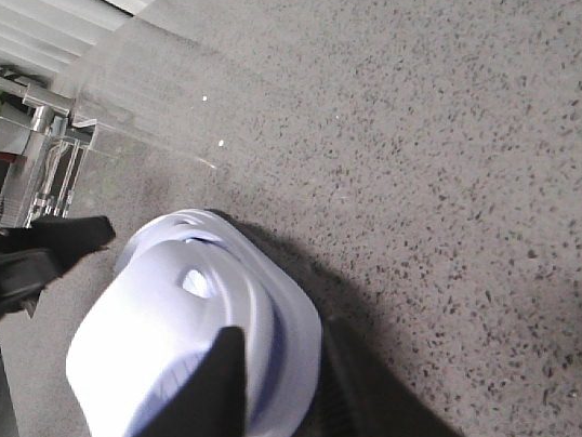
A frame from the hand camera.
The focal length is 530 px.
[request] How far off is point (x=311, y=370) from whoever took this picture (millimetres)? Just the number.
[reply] 242
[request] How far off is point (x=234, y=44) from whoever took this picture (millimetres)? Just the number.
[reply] 478
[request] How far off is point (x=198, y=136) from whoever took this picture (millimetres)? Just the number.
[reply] 482
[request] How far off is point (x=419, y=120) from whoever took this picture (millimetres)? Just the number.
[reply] 254
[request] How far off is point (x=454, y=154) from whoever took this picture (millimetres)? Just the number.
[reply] 229
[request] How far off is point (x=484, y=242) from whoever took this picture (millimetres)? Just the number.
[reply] 204
